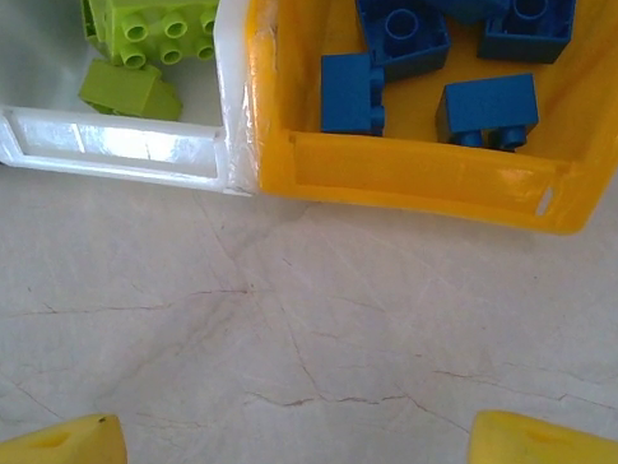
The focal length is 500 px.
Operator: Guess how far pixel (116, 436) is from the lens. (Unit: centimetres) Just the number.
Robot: 8.8
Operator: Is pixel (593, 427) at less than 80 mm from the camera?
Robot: No
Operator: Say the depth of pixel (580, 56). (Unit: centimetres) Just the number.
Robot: 18.5
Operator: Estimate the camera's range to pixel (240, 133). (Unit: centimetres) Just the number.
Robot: 18.0
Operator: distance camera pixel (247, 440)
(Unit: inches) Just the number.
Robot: 8.4
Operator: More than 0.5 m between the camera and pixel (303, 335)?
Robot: No
